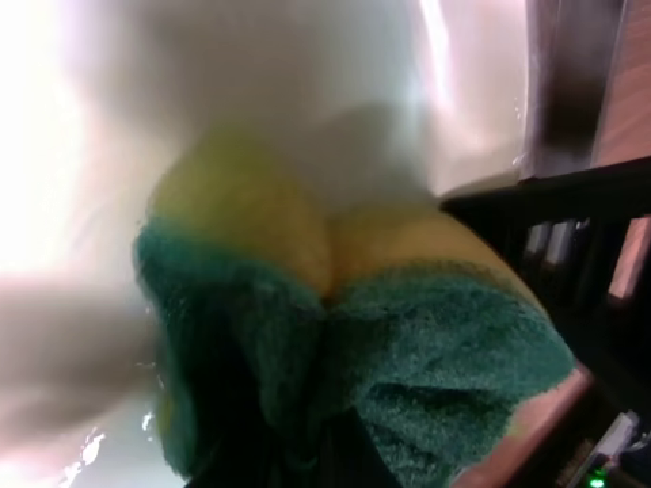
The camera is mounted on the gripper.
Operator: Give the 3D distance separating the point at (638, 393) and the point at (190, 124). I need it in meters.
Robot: roughly 0.103 meters
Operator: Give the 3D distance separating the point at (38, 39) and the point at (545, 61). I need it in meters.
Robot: roughly 0.148 meters
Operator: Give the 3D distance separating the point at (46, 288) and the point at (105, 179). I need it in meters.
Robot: roughly 0.019 meters
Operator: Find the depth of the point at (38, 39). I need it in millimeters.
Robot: roughly 62 millimeters
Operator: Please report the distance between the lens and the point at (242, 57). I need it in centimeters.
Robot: roughly 7.6 centimeters
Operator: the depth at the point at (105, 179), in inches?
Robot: roughly 2.6 inches
